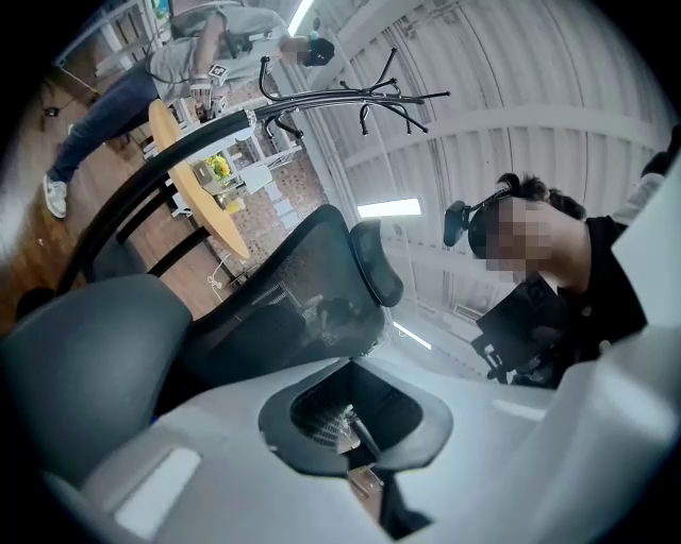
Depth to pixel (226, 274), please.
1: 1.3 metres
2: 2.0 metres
2: 2.0 metres
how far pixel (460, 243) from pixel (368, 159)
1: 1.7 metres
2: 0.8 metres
1: 1.7 metres
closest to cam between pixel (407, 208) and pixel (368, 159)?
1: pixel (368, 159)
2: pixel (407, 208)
2: pixel (407, 208)
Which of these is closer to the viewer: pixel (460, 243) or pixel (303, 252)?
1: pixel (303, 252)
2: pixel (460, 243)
1: pixel (303, 252)
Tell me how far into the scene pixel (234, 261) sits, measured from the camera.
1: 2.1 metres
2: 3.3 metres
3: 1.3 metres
1: 2.1 metres
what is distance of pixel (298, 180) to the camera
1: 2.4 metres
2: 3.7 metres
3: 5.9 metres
1: 2.4 metres
